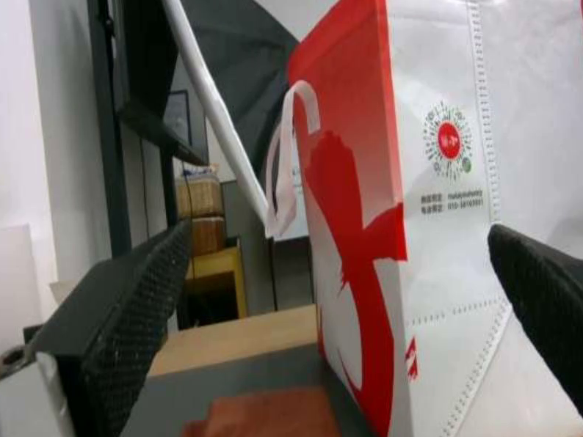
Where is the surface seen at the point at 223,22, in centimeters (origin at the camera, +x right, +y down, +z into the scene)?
(-19.7, -43.0, 105.2)

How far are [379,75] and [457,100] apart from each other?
7.0cm

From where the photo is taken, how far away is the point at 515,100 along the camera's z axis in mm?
289

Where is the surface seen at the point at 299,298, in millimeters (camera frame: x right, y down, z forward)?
(76, 519, 3071)

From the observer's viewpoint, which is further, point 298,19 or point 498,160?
point 298,19

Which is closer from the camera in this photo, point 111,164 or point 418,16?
point 418,16

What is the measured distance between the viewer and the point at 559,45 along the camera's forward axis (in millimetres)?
294

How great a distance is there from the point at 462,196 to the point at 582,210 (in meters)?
0.119

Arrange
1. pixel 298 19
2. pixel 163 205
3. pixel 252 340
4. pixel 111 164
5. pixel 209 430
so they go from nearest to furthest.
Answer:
pixel 209 430 → pixel 252 340 → pixel 111 164 → pixel 163 205 → pixel 298 19

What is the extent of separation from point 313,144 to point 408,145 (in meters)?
0.118

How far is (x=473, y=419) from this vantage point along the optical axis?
0.909ft

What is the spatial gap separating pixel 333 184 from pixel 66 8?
1028mm

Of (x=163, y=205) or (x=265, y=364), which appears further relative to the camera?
(x=163, y=205)

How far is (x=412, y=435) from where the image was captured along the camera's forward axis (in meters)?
0.270

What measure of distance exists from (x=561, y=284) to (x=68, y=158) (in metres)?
1.098

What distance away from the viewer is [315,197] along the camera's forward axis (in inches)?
14.84

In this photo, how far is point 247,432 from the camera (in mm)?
354

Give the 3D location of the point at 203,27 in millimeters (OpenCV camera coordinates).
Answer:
(-245, -398, 1003)

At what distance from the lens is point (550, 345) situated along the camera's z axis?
95 millimetres

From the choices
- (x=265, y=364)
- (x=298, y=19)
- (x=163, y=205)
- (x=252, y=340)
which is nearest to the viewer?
(x=265, y=364)

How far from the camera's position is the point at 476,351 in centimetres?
27.7

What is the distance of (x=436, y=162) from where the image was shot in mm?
271

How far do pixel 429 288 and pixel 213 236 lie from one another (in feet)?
7.182
